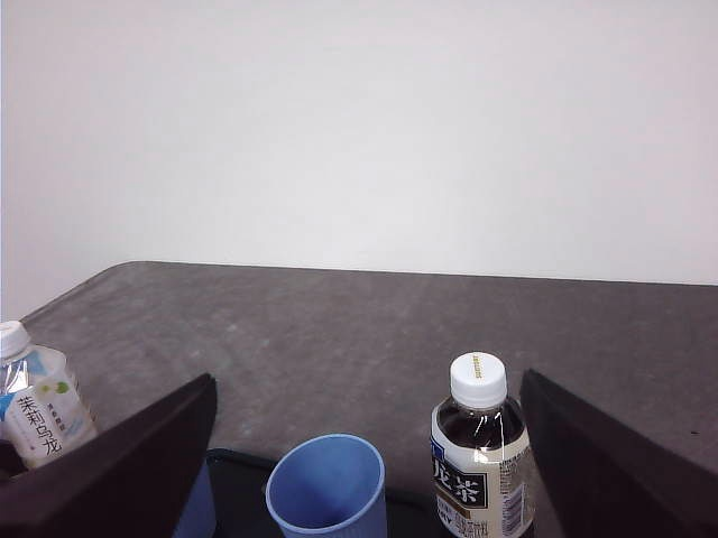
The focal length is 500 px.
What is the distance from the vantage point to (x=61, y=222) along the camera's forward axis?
3.439ft

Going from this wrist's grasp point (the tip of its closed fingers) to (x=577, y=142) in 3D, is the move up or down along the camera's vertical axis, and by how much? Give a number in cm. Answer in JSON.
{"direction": "up", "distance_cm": 19.1}

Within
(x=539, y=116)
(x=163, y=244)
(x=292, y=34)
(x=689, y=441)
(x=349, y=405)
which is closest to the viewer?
(x=689, y=441)

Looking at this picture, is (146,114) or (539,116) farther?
(146,114)

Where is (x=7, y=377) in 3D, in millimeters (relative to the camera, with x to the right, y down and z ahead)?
(-279, 85, 392)

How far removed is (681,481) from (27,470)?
501 millimetres

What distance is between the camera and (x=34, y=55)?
0.875 meters

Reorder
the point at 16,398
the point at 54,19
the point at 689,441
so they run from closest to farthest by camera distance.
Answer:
the point at 16,398, the point at 689,441, the point at 54,19

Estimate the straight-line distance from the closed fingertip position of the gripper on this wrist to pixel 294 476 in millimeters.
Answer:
291

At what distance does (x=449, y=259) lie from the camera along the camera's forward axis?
798 mm

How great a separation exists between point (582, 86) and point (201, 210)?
2.132 feet

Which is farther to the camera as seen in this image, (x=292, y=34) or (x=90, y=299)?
(x=90, y=299)

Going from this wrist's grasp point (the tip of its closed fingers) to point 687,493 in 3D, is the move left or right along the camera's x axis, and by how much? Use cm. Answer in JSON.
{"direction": "right", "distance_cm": 4.4}

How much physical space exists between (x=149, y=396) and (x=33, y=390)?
25.7 centimetres

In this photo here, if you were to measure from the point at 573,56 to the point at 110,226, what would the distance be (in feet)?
2.879

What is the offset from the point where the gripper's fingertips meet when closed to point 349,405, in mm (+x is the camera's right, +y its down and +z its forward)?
(-22, 127, 450)

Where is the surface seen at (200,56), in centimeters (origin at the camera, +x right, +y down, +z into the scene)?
(-25.7, -32.4, 77.9)

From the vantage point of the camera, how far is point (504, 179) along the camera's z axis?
2.329 feet

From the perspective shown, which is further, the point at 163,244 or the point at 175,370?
the point at 163,244

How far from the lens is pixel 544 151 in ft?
2.209

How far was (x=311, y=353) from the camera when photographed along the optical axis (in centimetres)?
67.1

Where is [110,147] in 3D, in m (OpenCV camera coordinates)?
(-0.464, -0.217, 0.917)

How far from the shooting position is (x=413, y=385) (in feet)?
1.927

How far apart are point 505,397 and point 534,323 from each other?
400mm

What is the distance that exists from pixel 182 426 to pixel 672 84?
67.2cm

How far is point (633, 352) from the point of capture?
584mm

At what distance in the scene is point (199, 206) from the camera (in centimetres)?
91.7
